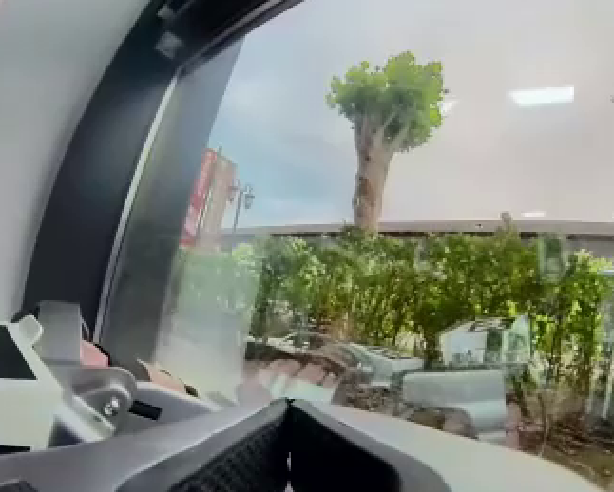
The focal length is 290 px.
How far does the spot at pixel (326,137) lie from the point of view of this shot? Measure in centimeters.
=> around 34.6 cm
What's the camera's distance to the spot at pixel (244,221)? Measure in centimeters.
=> around 39.7 cm
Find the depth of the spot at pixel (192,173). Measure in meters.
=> around 0.478 m
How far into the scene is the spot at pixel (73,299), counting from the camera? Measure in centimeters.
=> around 37.9 cm
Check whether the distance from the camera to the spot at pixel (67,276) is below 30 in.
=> yes
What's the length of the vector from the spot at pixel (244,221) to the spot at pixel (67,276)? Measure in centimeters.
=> around 31.0 cm
